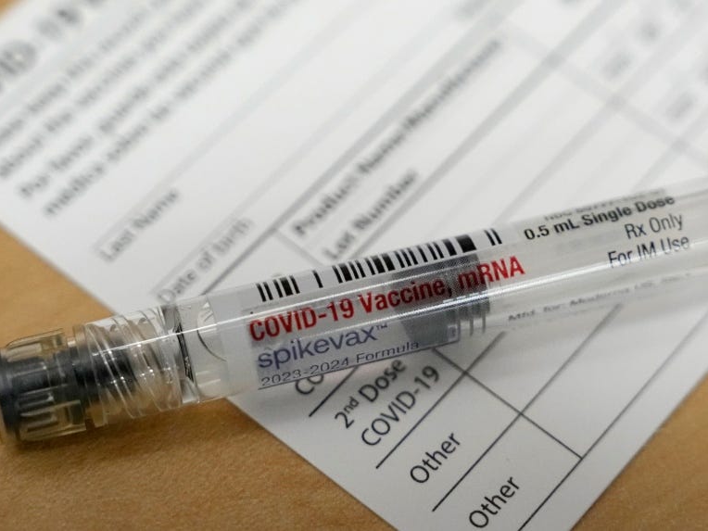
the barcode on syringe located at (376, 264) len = 2.2 centimetres
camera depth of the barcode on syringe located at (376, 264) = 11.8 centimetres
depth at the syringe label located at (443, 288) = 11.7 centimetres
